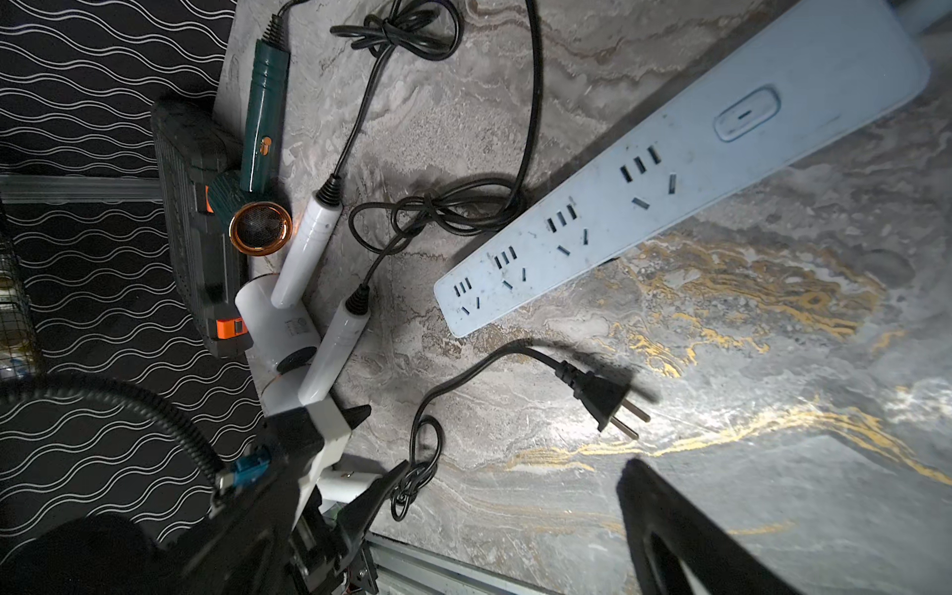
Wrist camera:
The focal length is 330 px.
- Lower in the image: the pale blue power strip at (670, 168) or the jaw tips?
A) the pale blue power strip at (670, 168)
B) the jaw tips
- B)
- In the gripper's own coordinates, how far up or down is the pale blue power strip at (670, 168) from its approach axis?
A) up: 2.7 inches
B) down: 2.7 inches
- A)
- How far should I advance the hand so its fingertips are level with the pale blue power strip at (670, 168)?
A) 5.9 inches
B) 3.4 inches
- B)
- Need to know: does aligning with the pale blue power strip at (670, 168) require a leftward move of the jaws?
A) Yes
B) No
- B)
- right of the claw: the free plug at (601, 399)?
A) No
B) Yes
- B)
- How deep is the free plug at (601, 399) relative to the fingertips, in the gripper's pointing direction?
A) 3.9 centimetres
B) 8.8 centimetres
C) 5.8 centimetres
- B)
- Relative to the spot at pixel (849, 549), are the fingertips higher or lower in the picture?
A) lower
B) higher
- B)
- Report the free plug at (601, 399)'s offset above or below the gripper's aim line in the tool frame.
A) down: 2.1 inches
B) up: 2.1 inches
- A)
